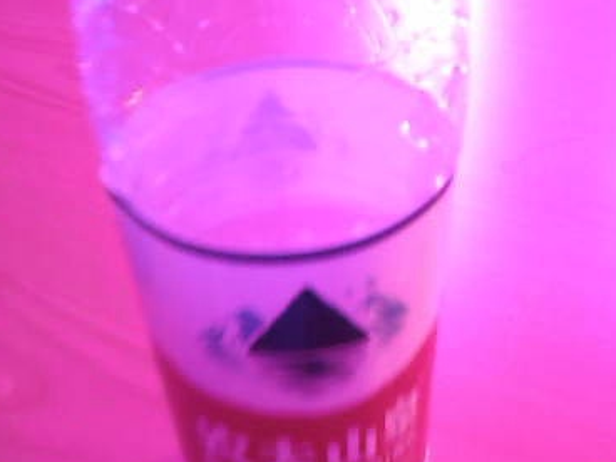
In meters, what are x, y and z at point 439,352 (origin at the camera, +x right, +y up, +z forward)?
(0.046, -0.043, 0.265)

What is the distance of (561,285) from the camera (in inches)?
11.29

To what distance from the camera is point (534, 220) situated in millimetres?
316

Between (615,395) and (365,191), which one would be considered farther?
(615,395)

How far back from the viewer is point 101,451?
243 mm

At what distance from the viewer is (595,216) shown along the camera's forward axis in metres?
0.316

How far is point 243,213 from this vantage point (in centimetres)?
11.8

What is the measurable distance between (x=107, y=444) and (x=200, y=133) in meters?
0.161

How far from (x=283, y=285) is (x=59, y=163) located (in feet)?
0.869

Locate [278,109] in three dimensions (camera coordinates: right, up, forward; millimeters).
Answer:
(-4, 17, 108)

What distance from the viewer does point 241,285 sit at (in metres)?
0.125

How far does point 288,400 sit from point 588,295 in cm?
17.5

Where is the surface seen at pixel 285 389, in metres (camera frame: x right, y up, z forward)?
(-0.004, -0.029, 0.142)

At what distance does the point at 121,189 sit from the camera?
0.127 meters

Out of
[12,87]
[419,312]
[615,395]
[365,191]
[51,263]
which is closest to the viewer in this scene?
[365,191]

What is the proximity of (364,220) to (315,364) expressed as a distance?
3.2 centimetres

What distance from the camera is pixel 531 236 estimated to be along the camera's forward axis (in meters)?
0.309

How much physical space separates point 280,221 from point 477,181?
235 mm

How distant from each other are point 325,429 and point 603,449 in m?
0.123

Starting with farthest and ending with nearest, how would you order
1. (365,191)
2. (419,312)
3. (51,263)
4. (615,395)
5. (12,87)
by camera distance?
(12,87) → (51,263) → (615,395) → (419,312) → (365,191)

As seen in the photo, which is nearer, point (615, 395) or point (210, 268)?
point (210, 268)

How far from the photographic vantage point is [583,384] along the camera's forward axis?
0.251 m
